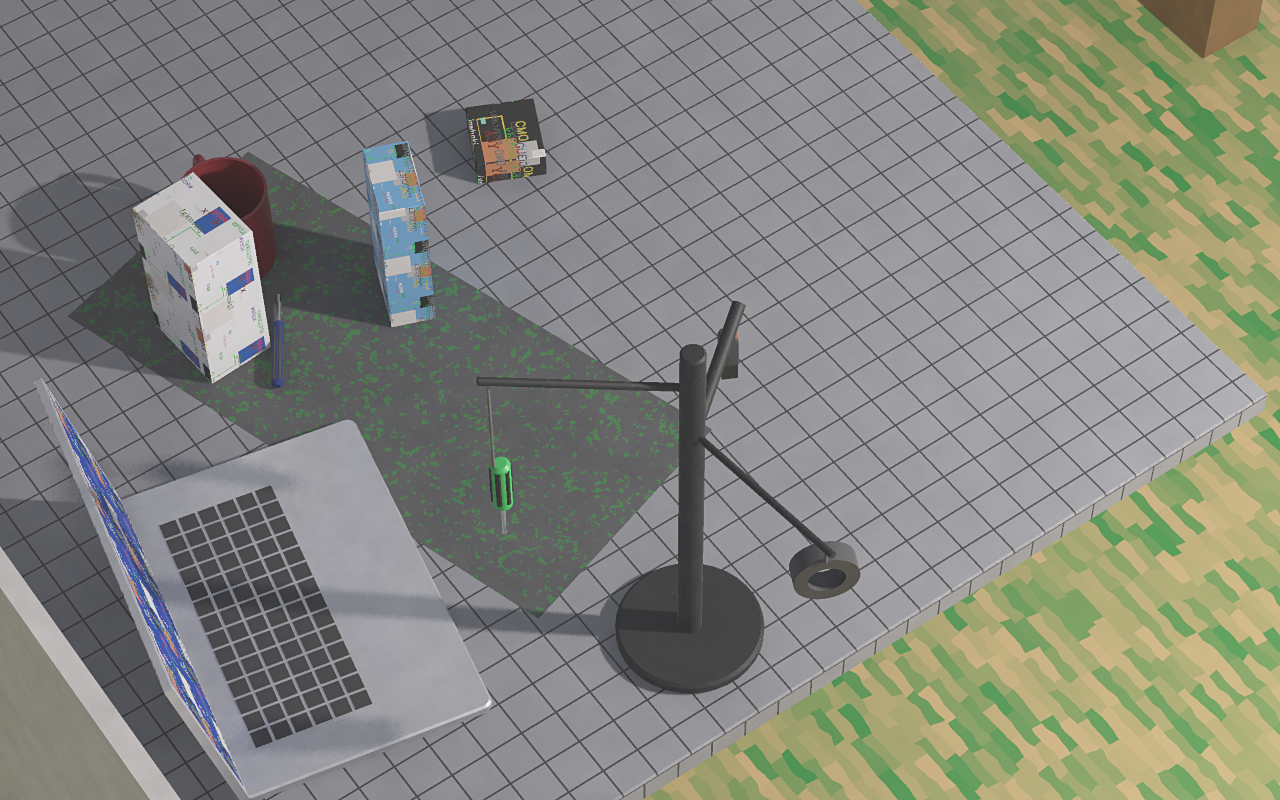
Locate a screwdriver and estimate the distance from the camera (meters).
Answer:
(278,348), 3.074 meters

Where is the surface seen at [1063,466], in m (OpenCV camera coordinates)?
(0.402, 0.063, 2.999)

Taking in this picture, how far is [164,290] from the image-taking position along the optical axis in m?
3.024

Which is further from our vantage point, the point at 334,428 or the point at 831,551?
the point at 334,428

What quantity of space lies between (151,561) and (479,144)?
57.6cm

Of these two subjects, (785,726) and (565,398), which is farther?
(785,726)

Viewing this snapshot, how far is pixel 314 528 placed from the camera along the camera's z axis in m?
2.947

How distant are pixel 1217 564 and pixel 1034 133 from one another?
760mm

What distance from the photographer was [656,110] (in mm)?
3274

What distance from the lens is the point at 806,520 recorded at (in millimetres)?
2964

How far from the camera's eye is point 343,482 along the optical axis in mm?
2978

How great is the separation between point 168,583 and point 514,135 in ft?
2.021

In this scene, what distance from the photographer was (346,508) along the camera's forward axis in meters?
2.960

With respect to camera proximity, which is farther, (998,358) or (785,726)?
(785,726)

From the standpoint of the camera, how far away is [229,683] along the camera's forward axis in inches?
111.99

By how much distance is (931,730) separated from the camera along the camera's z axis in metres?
3.905

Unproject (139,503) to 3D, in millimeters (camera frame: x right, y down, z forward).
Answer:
(-470, 97, 2965)

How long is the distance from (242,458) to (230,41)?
0.555 meters
